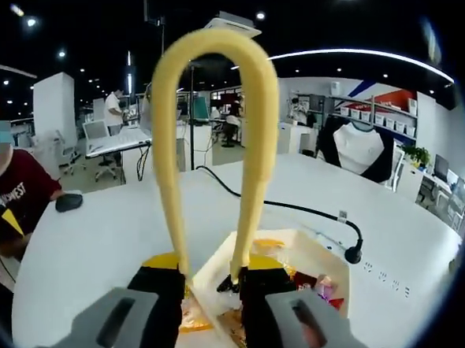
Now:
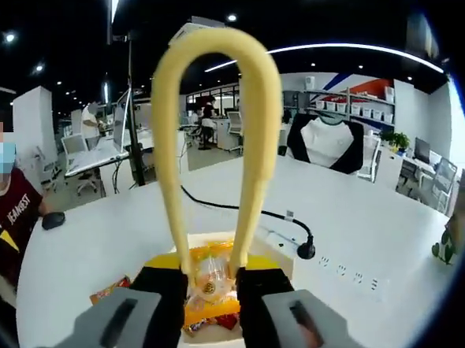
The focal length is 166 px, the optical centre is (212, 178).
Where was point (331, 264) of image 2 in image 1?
[374, 270]
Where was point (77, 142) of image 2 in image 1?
[99, 128]
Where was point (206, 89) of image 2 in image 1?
[232, 87]
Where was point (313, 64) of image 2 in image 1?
[339, 70]
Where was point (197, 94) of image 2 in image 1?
[221, 91]
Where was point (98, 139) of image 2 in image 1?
[121, 127]
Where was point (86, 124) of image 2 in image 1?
[110, 112]
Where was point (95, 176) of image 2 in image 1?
[116, 163]
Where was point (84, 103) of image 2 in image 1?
[107, 92]
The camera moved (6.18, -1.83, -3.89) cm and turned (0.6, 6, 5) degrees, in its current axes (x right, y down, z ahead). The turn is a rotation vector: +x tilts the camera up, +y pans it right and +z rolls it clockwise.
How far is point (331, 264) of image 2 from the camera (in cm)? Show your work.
In image 1: (374, 270)
Lens distortion: too large to triangulate
Estimated depth ≈ 21.2 cm
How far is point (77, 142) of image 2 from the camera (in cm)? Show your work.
In image 1: (99, 128)
Lens distortion: too large to triangulate
Estimated depth ≈ 182.8 cm
